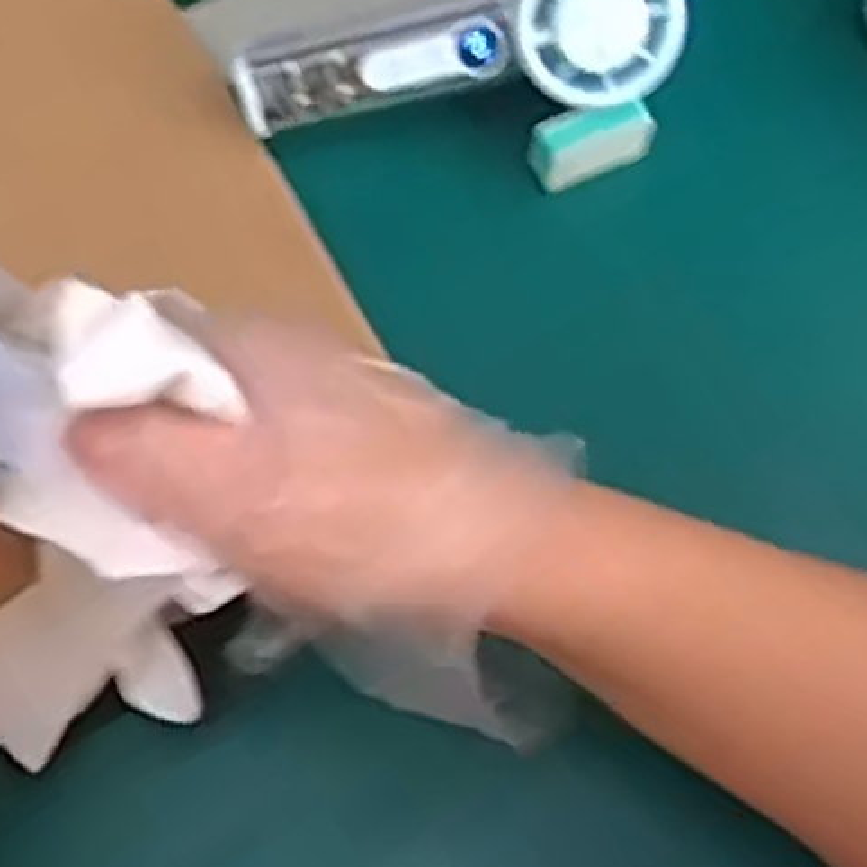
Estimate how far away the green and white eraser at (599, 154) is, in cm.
49.8
